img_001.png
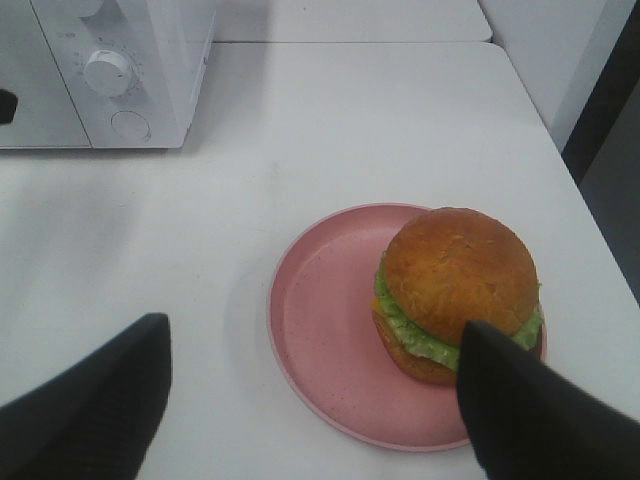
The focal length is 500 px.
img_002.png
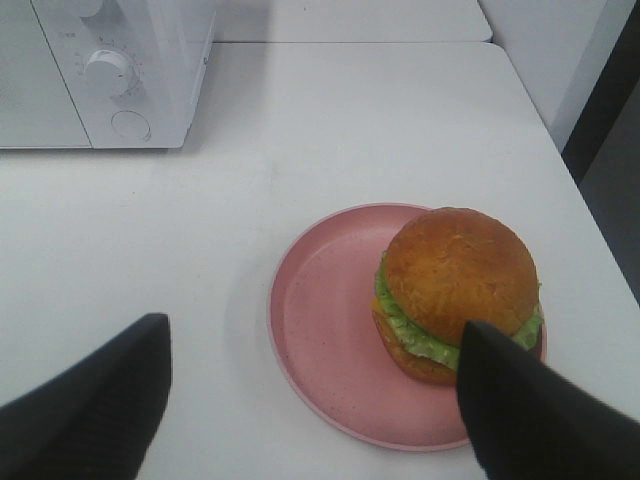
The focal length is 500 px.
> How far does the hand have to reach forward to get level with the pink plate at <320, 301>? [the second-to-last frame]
The pink plate at <320, 301> is 10.1 inches ahead.
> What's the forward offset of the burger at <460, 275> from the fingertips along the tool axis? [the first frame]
7.0 inches ahead.
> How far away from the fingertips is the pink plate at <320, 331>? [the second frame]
Around 10.8 inches, I'd say.
